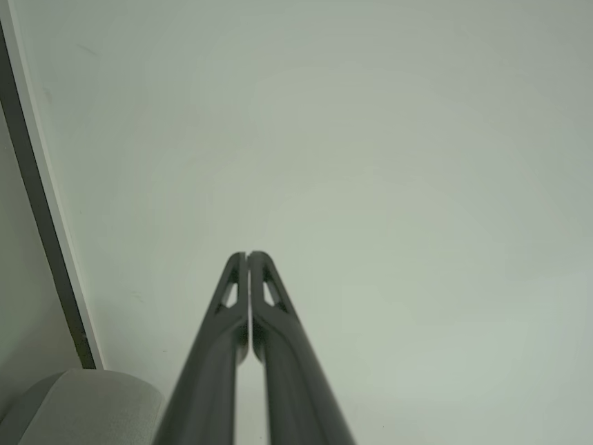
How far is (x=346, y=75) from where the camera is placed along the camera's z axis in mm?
654

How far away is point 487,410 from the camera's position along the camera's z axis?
112.0cm

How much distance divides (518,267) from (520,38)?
510 mm

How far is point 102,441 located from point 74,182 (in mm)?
522

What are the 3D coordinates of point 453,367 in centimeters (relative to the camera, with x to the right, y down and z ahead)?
(44.7, 41.8, 102.3)

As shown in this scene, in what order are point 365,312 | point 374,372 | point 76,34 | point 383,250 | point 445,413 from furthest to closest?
point 445,413, point 374,372, point 365,312, point 383,250, point 76,34

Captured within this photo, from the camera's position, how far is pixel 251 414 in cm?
102.1

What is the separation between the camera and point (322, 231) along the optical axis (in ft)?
2.61

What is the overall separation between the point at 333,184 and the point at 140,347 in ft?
2.30

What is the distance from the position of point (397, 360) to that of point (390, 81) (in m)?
0.74

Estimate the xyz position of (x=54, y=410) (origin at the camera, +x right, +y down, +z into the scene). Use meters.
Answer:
(-0.452, 0.356, 0.546)

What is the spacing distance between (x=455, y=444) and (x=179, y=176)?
49.94 inches

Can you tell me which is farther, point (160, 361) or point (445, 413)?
point (445, 413)

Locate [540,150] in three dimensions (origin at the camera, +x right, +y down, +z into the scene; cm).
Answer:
(49.3, -14.7, 76.2)

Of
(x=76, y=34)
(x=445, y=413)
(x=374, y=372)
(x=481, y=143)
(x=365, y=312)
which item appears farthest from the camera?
(x=445, y=413)

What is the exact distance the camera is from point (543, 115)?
0.73 meters

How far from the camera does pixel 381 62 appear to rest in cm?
65.2

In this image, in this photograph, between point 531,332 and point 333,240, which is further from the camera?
point 531,332

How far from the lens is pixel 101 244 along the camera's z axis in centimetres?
74.6

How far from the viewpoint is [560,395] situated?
1107mm

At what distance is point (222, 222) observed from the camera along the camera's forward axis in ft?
2.48

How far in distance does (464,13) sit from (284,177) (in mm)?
422

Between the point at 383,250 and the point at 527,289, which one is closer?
the point at 383,250
